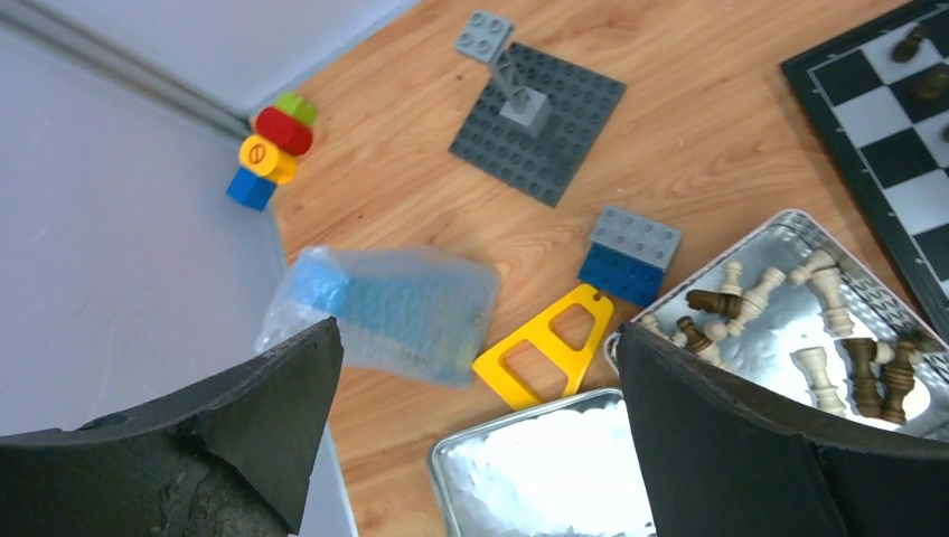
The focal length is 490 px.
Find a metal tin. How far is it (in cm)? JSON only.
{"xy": [789, 330], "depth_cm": 36.0}
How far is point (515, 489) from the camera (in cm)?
40.5
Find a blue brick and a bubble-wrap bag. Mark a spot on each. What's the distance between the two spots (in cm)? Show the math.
Blue brick: pixel (623, 276), depth ≈ 39.3 cm
Bubble-wrap bag: pixel (406, 297), depth ≈ 32.4 cm
Difference across the image ≈ 16.6 cm
Depth difference = 39.3 - 32.4 = 6.9 cm
Total distance = sqrt(difference across the image^2 + depth difference^2) = sqrt(16.6^2 + 6.9^2) = 18.0 cm
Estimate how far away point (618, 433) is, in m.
0.38
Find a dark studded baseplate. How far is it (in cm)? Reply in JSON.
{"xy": [535, 162], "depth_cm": 45.3}
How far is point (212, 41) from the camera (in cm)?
52.0
